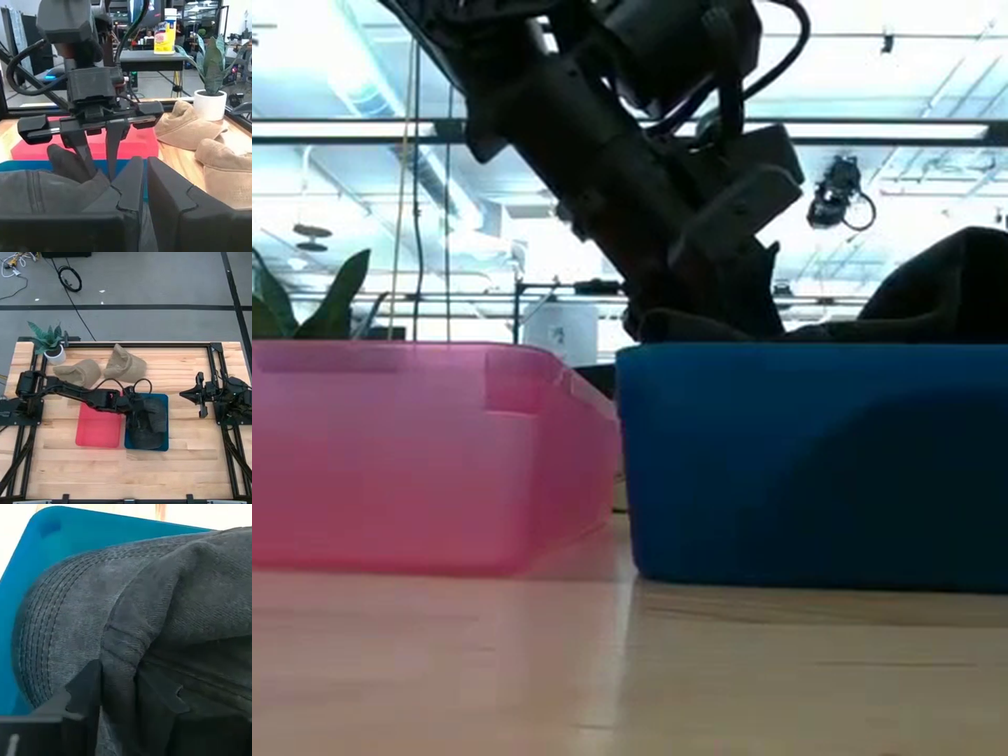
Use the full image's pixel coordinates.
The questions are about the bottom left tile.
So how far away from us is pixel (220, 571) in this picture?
9.1 cm
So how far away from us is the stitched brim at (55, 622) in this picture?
11.2 cm
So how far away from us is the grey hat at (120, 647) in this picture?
9.2 cm
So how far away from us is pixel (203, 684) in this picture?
10.5 cm
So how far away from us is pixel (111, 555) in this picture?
12.0 cm
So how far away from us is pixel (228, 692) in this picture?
10.5 cm
